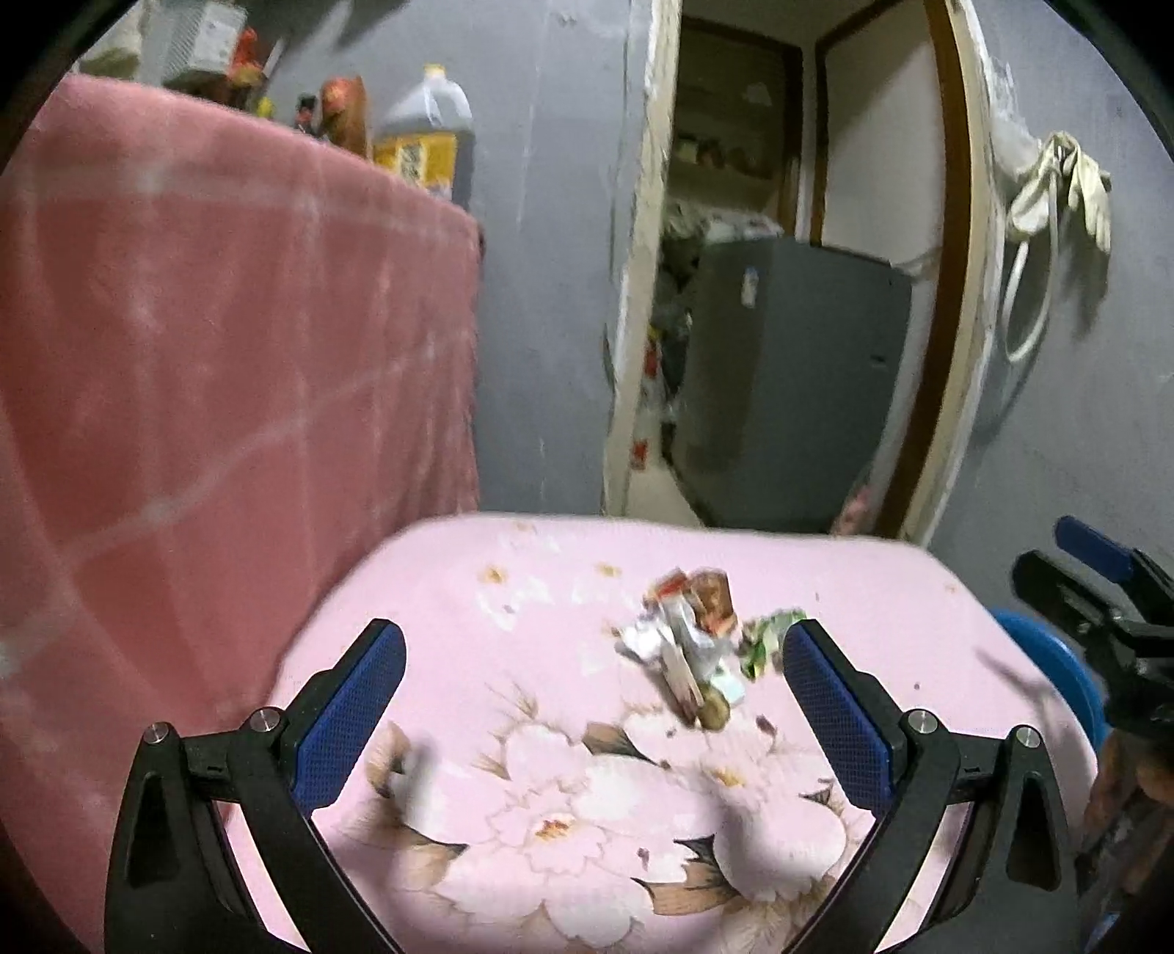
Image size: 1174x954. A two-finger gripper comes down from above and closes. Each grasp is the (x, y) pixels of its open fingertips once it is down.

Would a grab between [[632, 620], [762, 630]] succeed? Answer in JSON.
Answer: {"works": true}

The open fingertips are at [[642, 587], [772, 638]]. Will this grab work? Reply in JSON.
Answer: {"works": false, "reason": "slips"}

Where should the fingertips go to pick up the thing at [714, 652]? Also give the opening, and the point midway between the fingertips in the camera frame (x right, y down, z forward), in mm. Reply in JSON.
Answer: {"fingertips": [[642, 627], [751, 624]], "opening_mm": 60, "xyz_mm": [55, 66, 217]}

